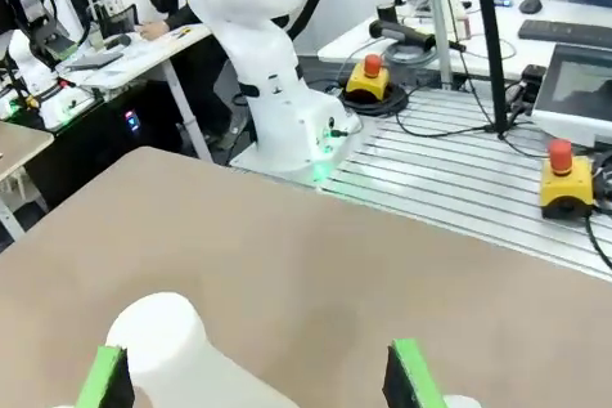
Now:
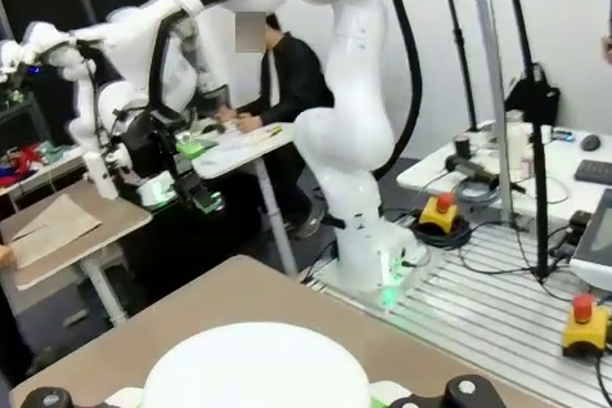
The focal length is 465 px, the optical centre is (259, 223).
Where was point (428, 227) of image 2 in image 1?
[358, 94]
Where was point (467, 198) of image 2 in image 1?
[399, 61]
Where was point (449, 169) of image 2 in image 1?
[375, 36]
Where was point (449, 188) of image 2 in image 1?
[377, 52]
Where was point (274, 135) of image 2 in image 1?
[182, 36]
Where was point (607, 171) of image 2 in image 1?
[554, 29]
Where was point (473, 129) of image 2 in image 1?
[398, 3]
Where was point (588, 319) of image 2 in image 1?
[568, 170]
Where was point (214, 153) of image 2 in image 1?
[119, 63]
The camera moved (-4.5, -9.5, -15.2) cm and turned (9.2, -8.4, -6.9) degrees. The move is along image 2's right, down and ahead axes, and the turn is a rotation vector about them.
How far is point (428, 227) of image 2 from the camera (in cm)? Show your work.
In image 1: (358, 94)
Lens distortion: too large to triangulate
Depth ≈ 110.7 cm
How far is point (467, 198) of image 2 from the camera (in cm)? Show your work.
In image 1: (399, 61)
Lens distortion: too large to triangulate
Depth ≈ 112.4 cm
